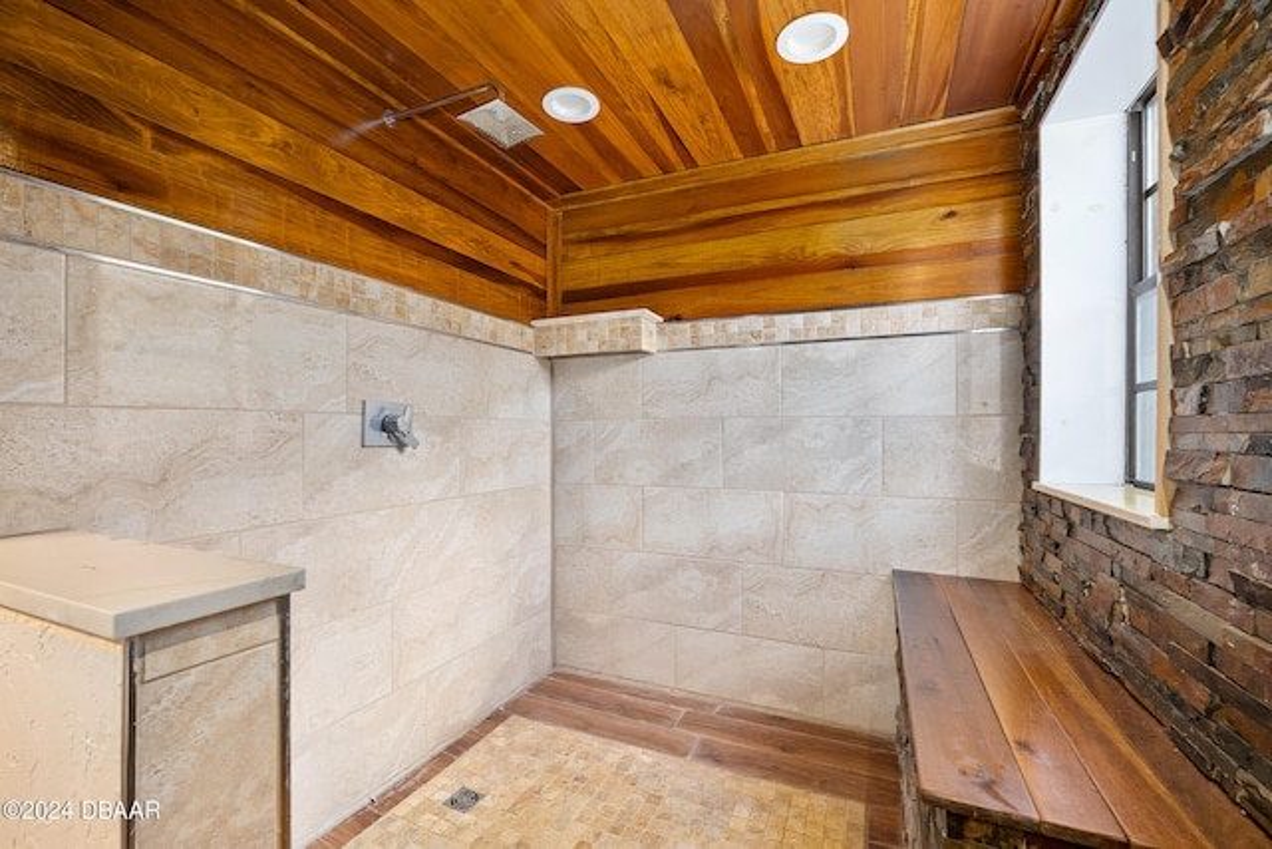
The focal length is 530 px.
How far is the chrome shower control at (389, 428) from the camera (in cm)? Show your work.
Endpoints: (360, 442), (418, 442)
Actual size ≈ 19.5 cm
Size in pixels = 418 - 360 = 58 px
Depth = focal length * actual size / size in pixels = 530 * 19.5 / 58 = 178.2 cm
